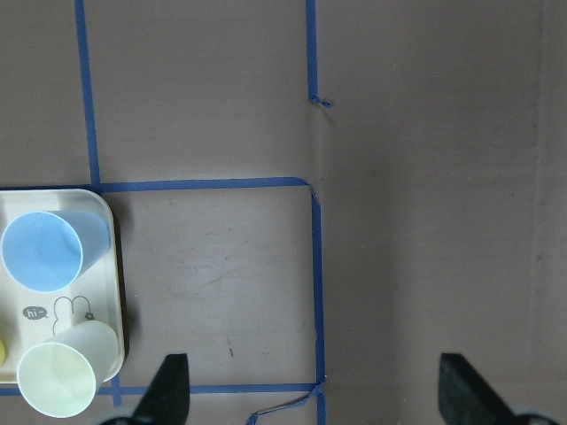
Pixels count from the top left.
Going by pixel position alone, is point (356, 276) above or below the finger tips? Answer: above
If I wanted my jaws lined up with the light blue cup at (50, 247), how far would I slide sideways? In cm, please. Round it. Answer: left by 26 centimetres
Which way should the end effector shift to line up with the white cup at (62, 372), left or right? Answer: left
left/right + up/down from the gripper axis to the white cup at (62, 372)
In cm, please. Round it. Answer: left by 26 centimetres and down by 15 centimetres
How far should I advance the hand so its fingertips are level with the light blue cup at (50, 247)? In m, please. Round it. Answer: 0.27 metres
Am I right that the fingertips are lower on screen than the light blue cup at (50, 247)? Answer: yes
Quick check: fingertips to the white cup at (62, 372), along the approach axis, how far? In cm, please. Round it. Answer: 27 centimetres
